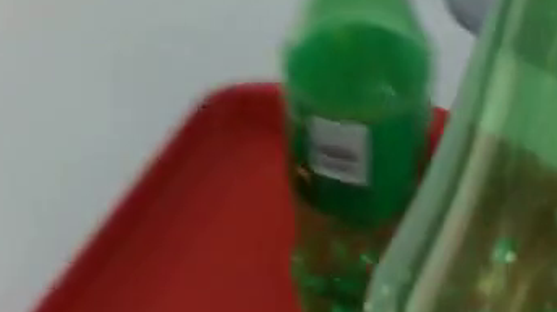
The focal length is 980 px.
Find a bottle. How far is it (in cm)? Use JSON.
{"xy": [357, 88], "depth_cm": 38.8}
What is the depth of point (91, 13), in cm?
70.3
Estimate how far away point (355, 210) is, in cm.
43.3
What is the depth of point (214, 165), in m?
0.594
